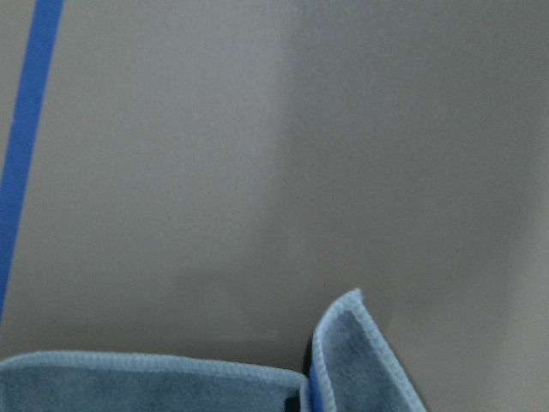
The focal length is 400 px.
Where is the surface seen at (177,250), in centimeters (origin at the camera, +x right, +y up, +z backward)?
(-3.9, -1.8, -15.9)

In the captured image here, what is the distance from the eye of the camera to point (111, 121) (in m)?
0.154

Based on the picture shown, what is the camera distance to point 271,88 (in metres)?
0.153

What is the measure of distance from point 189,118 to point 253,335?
90mm

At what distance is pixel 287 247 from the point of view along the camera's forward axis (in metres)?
0.159

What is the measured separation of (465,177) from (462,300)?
0.050 m

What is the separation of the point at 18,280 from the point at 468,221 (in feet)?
0.599

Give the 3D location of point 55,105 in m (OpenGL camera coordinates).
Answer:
(-0.085, 0.039, -0.154)

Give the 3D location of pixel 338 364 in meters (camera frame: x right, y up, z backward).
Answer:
(0.024, -0.062, -0.153)

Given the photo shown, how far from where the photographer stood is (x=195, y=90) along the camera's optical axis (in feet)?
0.503

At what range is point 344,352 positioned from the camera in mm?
153

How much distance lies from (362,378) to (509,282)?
0.072 meters

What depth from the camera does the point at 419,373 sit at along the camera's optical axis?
6.40 inches

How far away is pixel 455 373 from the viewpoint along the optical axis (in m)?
0.163

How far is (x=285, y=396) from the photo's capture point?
150 mm

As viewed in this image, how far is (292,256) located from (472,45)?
107mm

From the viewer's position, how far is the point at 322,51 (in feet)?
0.499

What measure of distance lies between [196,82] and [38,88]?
61mm
